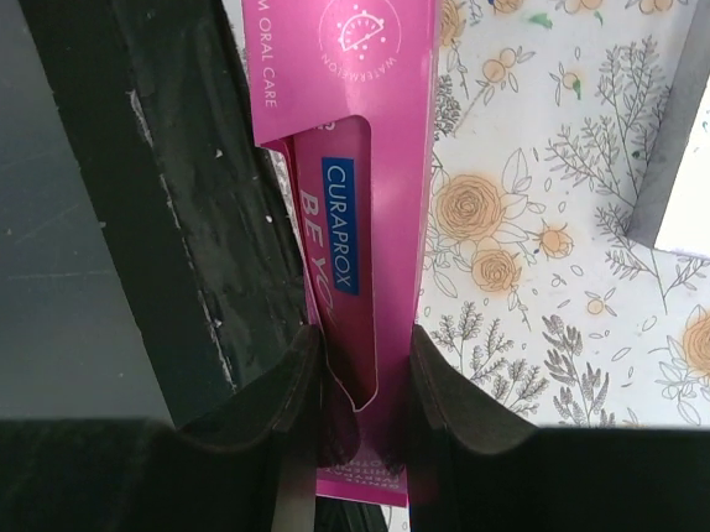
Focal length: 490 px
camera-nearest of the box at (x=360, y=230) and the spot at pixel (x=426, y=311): box at (x=360, y=230)
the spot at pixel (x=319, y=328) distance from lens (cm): 12.9
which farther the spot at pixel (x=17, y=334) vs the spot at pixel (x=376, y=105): spot at pixel (x=17, y=334)
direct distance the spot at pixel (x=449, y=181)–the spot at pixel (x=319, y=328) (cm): 18.3
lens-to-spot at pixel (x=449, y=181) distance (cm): 28.7
